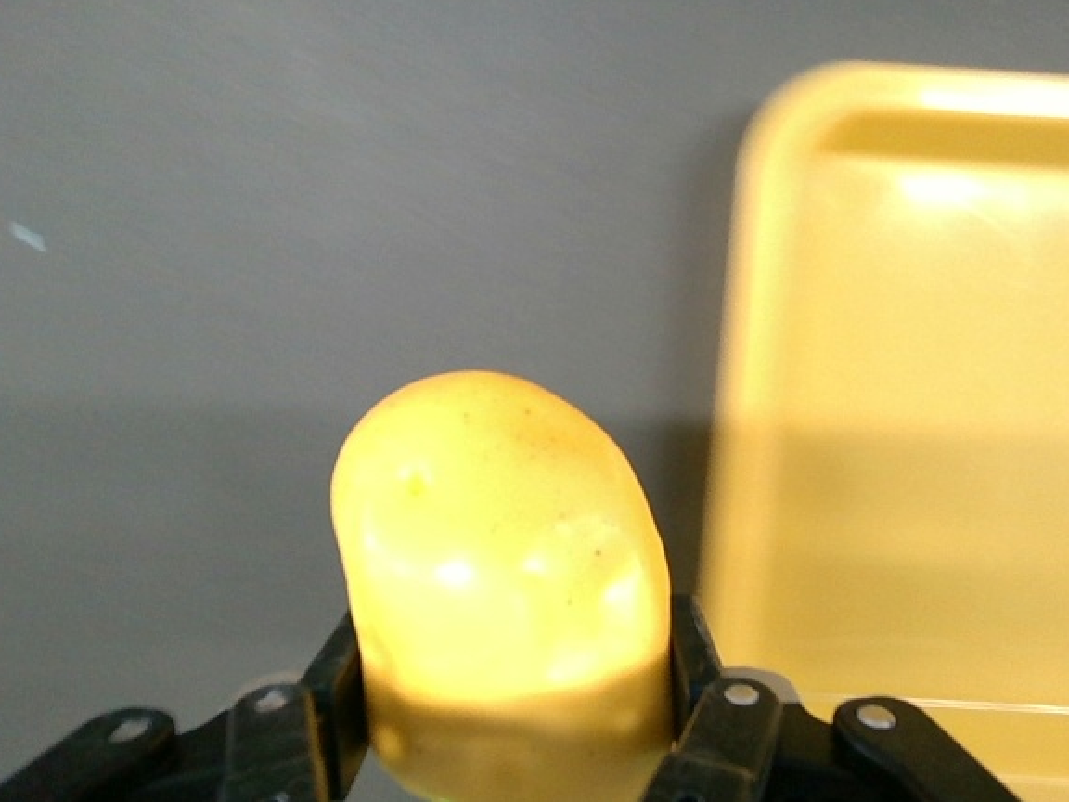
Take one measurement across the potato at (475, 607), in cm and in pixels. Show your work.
Physical span ≈ 5.7 cm
Endpoints: (353, 628), (668, 575)
Span in pixels = √((668 - 353)² + (628 - 575)²) = 319 px
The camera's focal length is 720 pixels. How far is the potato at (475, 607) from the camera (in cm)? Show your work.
Distance from the camera = focal length · physical span / span in pixels = 720 · 5.7 / 319 = 12.9 cm
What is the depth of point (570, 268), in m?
0.269
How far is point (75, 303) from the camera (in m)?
0.272
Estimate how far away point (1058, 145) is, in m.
0.249
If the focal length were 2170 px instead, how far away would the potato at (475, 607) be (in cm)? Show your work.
Distance from the camera = focal length · physical span / span in pixels = 2170 · 5.7 / 319 = 38.8 cm
